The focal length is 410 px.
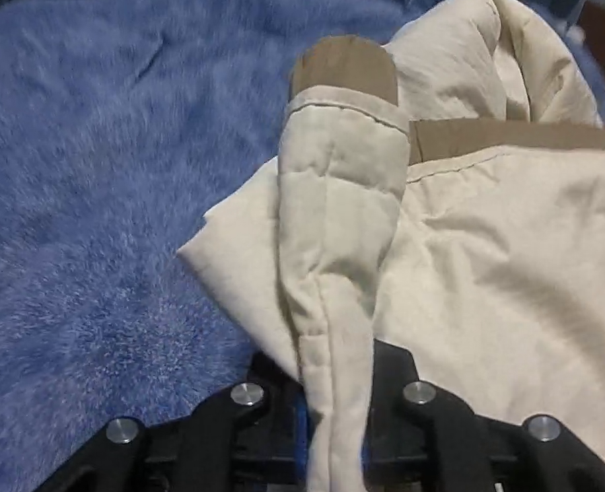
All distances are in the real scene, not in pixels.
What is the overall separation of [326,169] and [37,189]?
30.1cm

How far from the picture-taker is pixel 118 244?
0.296 metres

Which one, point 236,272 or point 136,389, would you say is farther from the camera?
point 136,389

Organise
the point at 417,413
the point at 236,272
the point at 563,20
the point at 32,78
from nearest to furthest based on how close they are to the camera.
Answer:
the point at 417,413
the point at 236,272
the point at 32,78
the point at 563,20

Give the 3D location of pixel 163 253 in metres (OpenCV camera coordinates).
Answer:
(-0.108, 0.007, 0.303)

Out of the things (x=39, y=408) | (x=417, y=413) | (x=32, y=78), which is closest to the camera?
(x=417, y=413)

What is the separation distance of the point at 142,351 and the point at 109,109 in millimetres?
274

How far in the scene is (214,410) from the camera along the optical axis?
0.078 metres

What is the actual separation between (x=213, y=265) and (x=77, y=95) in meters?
0.491

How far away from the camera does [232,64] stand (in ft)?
1.744

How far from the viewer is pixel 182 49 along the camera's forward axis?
0.571 meters

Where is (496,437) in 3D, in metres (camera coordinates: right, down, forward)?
(0.038, 0.040, 0.069)

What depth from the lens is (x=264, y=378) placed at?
3.60 inches

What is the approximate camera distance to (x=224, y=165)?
15.71 inches

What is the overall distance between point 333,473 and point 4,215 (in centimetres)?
32.3

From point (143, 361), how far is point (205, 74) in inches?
15.53

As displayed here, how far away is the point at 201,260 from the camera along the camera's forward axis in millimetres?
104

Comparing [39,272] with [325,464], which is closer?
[325,464]

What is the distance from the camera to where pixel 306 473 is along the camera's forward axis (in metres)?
0.075

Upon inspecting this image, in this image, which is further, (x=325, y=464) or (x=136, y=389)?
(x=136, y=389)

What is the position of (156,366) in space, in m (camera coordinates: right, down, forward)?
(-0.092, 0.076, 0.237)

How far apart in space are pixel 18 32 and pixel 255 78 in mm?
457

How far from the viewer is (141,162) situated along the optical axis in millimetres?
365
